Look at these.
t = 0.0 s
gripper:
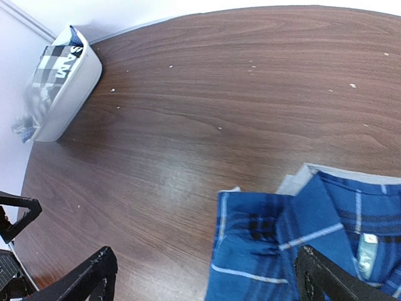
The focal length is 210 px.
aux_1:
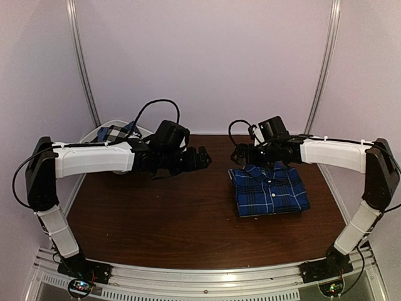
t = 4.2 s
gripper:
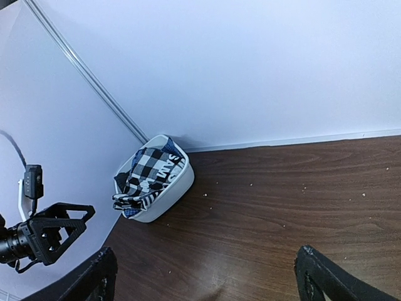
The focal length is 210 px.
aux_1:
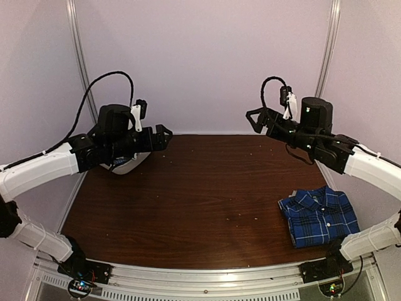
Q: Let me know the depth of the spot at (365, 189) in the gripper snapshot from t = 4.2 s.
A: 345 millimeters
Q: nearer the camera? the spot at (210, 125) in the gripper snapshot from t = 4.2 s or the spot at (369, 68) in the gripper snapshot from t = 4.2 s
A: the spot at (369, 68) in the gripper snapshot from t = 4.2 s
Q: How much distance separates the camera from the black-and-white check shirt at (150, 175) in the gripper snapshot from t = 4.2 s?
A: 673 millimeters
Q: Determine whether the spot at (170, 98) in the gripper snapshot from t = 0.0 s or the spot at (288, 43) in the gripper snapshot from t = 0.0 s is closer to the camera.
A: the spot at (288, 43) in the gripper snapshot from t = 0.0 s
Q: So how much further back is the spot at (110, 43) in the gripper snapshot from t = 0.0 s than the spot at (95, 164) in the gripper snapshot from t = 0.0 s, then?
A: 117 millimeters
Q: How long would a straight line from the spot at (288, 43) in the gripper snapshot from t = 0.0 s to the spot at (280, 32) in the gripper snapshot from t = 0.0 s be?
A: 28 millimeters
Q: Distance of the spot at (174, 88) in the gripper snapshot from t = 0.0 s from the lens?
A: 321 millimeters
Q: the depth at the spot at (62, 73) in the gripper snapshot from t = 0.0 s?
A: 399 millimeters
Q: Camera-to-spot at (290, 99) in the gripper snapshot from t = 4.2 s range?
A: 493 millimeters
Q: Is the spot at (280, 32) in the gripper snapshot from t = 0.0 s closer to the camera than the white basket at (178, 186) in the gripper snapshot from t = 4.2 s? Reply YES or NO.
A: YES
